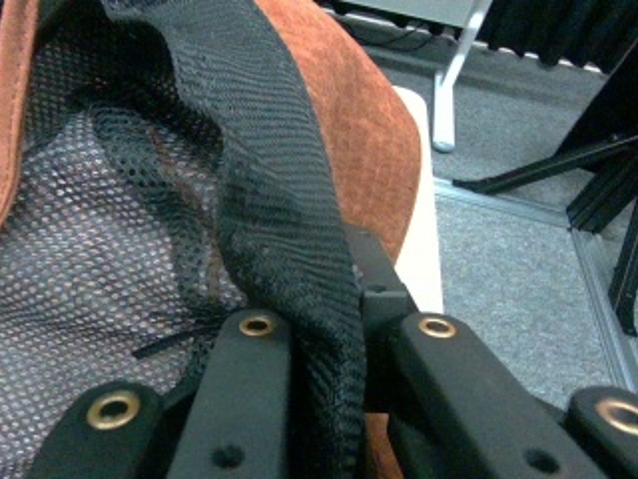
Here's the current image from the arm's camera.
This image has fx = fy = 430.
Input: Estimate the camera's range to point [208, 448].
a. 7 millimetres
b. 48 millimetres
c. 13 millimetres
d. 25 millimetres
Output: b.
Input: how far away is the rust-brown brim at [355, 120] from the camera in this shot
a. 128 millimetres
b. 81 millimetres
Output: a.
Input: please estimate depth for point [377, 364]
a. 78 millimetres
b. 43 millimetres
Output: a.
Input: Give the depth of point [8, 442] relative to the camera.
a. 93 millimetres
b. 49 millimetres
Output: a.
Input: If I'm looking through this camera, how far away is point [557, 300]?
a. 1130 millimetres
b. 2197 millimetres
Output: a.
